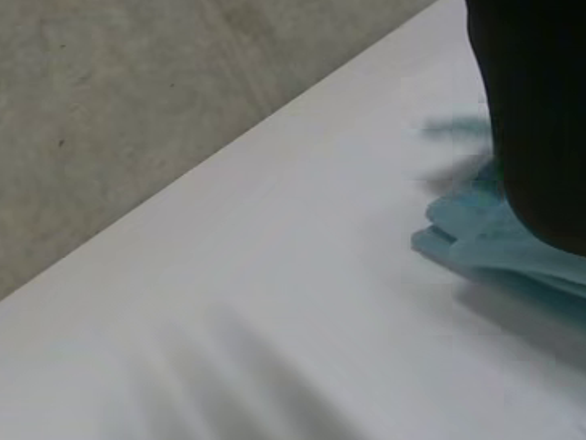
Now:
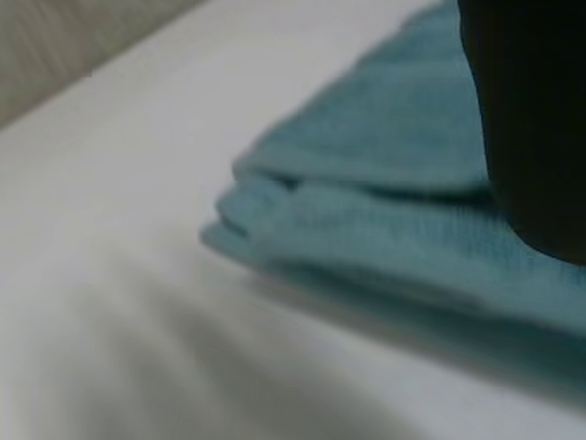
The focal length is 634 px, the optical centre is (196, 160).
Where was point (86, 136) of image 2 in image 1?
[299, 156]
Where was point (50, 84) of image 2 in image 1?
[250, 113]
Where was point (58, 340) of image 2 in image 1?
[317, 344]
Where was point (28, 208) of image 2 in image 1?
[253, 225]
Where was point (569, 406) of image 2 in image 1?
out of view
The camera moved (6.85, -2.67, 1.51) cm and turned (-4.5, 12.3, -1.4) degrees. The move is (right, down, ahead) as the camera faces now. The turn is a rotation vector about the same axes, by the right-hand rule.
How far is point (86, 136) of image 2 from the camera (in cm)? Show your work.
Match in image 1: (299, 156)
Lens distortion: small
Without the rotation = (299, 156) rotated by (4.5, -12.3, 1.4) degrees = (163, 107)
Shift in x = 163 - 86 = 77 px
Pixels from centre = 163 - 196 = -33 px
Depth = (focal length × move right - pixels from centre × move ahead) / shift = (634 × 6.85 - (-33) × 1.51) / 77 = (4342.9 - (-49.83)) / 77 = 4392.73 / 77 = 57.0 cm
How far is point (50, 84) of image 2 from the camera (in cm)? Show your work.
Match in image 1: (250, 113)
Lens distortion: small
Without the rotation = (250, 113) rotated by (4.5, -12.3, 1.4) degrees = (115, 62)
Shift in x = 115 - 50 = 65 px
Pixels from centre = 115 - 196 = -81 px
Depth = (focal length × move right - pixels from centre × move ahead) / shift = (634 × 6.85 - (-81) × 1.51) / 65 = (4342.9 - (-122.31)) / 65 = 4465.21 / 65 = 68.7 cm
